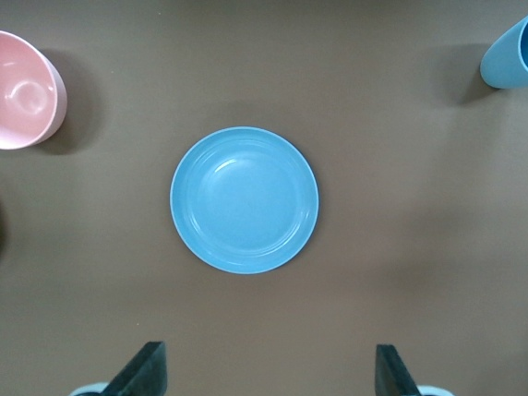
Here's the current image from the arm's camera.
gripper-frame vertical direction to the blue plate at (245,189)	up
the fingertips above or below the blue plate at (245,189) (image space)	below
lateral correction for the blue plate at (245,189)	left
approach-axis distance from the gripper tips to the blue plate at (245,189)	34.4 cm
